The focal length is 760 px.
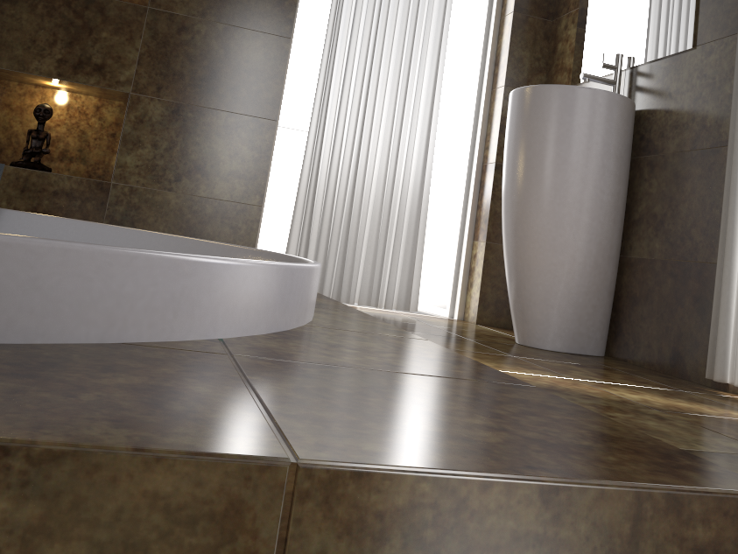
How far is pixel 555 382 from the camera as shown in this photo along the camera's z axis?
6.22 feet

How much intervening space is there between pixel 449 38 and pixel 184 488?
371 cm

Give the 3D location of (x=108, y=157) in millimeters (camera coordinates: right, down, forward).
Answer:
(-1103, -500, 3173)

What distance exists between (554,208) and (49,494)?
2317mm

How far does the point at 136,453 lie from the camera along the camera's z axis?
16.4 inches

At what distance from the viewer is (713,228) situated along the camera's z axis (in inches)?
90.9

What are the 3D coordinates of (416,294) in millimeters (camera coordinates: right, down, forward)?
(200, 66, 3280)

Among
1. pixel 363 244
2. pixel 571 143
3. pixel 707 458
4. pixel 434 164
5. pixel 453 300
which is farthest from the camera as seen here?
pixel 434 164

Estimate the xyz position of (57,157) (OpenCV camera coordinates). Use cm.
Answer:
(-129, -49, 312)

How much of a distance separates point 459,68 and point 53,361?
339 cm

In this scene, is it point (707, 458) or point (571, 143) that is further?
point (571, 143)

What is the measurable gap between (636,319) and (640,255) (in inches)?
8.5

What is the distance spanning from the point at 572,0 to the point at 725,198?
56.9 inches

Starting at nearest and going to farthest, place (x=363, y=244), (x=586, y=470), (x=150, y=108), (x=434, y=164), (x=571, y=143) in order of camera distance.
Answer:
(x=586, y=470) < (x=571, y=143) < (x=150, y=108) < (x=363, y=244) < (x=434, y=164)

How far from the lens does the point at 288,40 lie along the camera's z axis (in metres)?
3.06

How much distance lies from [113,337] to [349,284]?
2429 mm

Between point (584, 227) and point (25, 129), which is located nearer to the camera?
point (584, 227)

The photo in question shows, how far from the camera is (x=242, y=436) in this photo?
1.54 feet

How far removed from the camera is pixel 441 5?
3185 mm

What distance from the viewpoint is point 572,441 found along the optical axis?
60 centimetres

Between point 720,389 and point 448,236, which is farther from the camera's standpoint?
point 448,236

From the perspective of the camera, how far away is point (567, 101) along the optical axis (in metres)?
2.52

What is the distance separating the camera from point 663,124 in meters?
2.57
